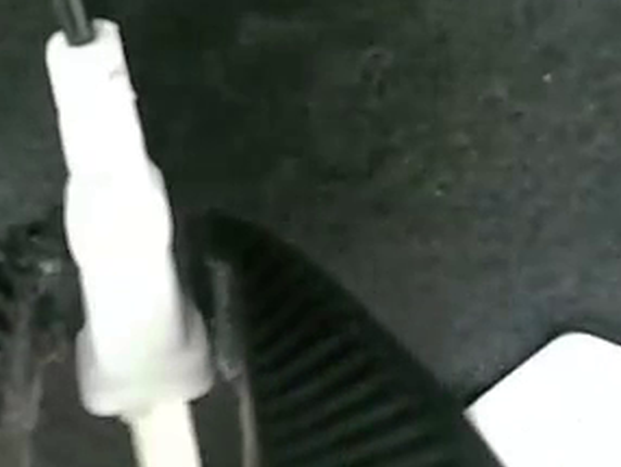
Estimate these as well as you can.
Comparing how far the surface at (378,352) and the surface at (522,298) are from the camera, the nearer is the surface at (378,352).
Comparing the surface at (29,157) with the surface at (561,274), the nearer to the camera is the surface at (29,157).
The camera sees the surface at (348,218) at a depth of 13 centimeters.
The image puts the surface at (176,168) at a depth of 12 centimeters.
The surface at (194,40) is at a depth of 11 centimeters.
